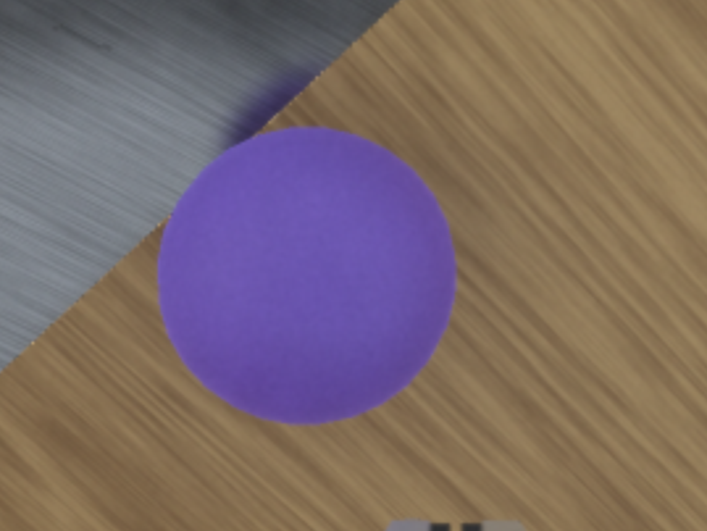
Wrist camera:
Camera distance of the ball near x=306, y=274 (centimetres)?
about 13.8 centimetres
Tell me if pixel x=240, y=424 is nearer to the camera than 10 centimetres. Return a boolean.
false
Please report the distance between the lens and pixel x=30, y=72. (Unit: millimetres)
about 173 millimetres
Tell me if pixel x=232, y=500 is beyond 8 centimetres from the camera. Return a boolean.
true
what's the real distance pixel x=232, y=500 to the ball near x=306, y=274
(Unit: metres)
about 0.068 metres
